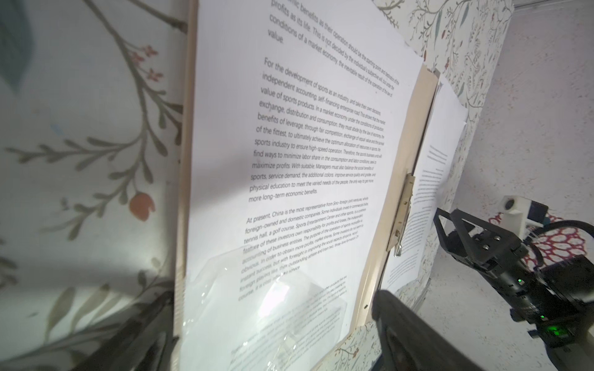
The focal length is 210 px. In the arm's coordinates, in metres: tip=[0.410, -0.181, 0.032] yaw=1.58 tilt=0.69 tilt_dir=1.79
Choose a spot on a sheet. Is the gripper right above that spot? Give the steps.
Sheet: pixel (448, 113)
Going straight down, the gripper lands at: (241, 263)
Offset right in the picture ≈ 0.379 m
Offset up in the picture ≈ 0.071 m
Picture right, in the arm's axes = (cos(yaw), sin(yaw)) = (cos(1.58), sin(1.58)) = (-0.009, 1.000)
Picture up, in the arm's axes = (-sin(yaw), cos(yaw)) = (-1.000, -0.009)
Move = offset right × picture right + offset up × picture up = 0.379 × (-0.009, 1.000) + 0.071 × (-1.000, -0.009) = (-0.074, 0.378) m
New position = tip + move = (0.410, -0.181) + (-0.074, 0.378) = (0.336, 0.197) m
Distance to move = √((-0.074)² + 0.378²) = 0.385 m
Lined up (within 0.02 m)? 0.385 ≥ 0.02, so no
